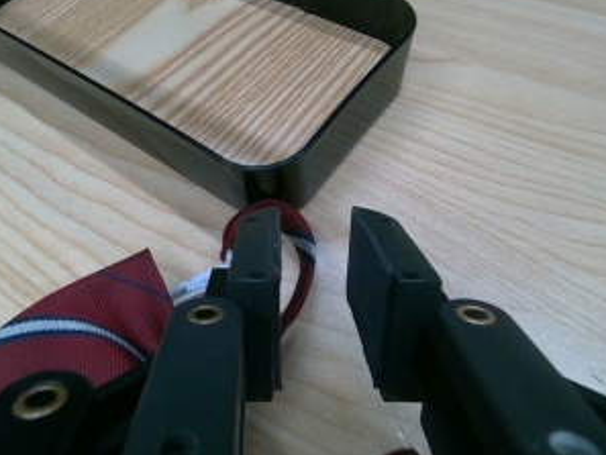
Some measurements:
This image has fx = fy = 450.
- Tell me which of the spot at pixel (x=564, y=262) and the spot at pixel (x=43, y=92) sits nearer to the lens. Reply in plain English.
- The spot at pixel (x=564, y=262) is the nearer one.
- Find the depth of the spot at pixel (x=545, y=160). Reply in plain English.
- The camera is 167 millimeters from the spot at pixel (x=545, y=160).
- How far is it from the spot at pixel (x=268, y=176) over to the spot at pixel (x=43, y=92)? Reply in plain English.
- About 136 millimeters.
